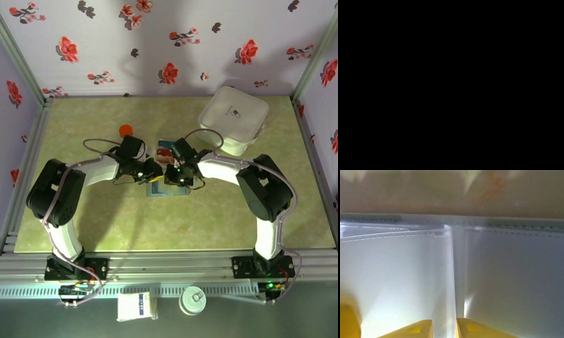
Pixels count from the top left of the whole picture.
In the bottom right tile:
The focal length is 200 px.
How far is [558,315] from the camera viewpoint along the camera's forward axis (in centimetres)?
7.8

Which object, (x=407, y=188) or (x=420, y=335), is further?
(x=407, y=188)

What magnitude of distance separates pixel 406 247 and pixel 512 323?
0.190ft

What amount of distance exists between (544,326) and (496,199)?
0.178 feet

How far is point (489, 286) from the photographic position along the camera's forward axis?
0.283 feet

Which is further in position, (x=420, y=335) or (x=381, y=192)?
(x=381, y=192)

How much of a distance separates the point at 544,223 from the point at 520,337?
0.05 m

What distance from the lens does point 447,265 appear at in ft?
0.30

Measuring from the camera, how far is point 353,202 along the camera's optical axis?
0.11 m

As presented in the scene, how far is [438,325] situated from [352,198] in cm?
8.6

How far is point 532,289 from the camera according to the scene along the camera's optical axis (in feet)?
0.26

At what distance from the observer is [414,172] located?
0.09m

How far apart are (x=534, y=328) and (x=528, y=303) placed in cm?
1.1

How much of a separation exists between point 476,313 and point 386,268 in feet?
0.16

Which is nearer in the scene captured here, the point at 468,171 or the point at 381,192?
the point at 468,171

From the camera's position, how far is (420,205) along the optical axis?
96 millimetres

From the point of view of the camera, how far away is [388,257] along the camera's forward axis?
9.9 centimetres

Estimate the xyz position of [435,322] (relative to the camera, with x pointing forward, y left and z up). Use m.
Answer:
(0.101, 0.008, -0.034)

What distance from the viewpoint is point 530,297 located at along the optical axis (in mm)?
81

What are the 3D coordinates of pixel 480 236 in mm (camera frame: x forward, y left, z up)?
(83, -11, 7)

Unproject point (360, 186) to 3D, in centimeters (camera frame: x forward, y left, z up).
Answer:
(10.8, 5.1, 3.8)
